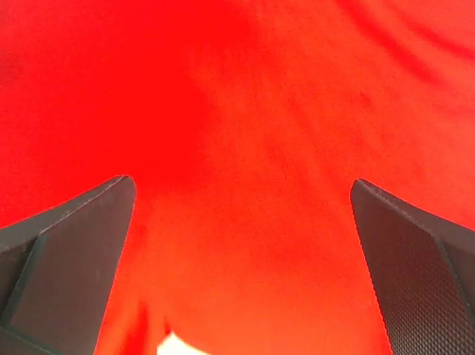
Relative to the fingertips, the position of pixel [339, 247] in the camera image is lower.
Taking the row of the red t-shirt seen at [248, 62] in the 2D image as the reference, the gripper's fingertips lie below it.
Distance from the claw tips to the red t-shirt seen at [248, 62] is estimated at 12 centimeters.
